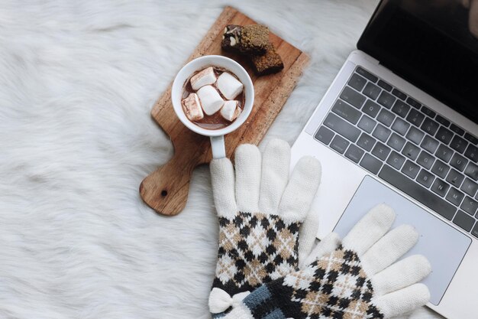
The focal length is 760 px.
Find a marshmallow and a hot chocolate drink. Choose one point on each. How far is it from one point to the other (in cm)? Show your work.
Marshmallow: pixel (210, 99), depth ≈ 84.2 cm
Hot chocolate drink: pixel (213, 98), depth ≈ 84.1 cm
Offset in the image plane ≈ 0.4 cm
Depth offset = 84.2 - 84.1 = 0.1 cm
Distance = √(offset in the image plane² + depth offset²) = √(0.4² + 0.1²) = 0.4 cm
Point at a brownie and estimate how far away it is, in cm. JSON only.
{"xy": [267, 61], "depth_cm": 88.0}
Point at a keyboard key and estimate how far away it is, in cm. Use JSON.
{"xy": [418, 192], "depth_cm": 88.2}
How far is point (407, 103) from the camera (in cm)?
89.9
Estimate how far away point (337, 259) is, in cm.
86.1
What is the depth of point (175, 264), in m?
0.894
